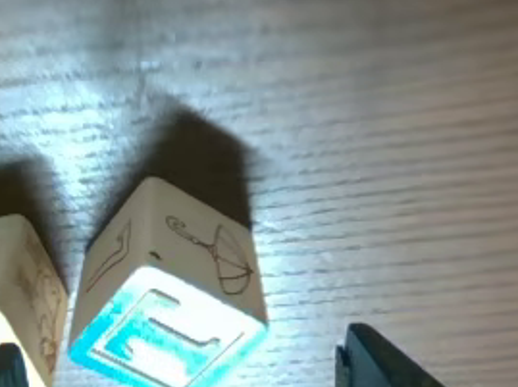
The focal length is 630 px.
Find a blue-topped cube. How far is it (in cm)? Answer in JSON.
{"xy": [168, 316], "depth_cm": 12.0}
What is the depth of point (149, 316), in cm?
12.0
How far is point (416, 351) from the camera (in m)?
0.167
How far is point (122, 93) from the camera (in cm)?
13.0
